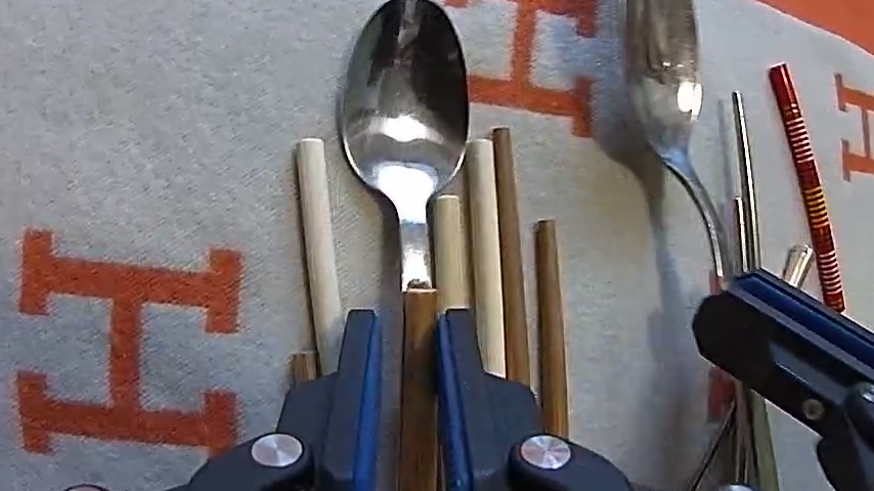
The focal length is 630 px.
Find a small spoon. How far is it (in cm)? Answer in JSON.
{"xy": [401, 123], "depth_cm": 13.4}
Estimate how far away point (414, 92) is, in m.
0.135
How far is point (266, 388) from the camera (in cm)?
12.0
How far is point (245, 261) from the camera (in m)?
0.124
